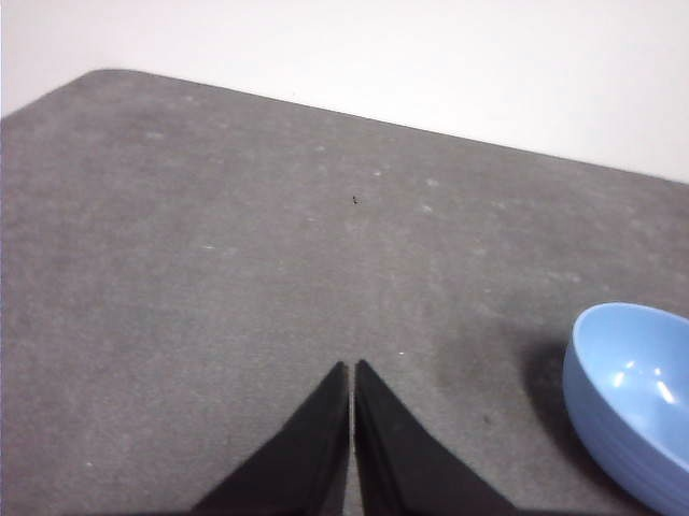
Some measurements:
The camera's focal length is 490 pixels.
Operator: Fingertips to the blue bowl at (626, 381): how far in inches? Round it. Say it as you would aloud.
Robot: ten inches
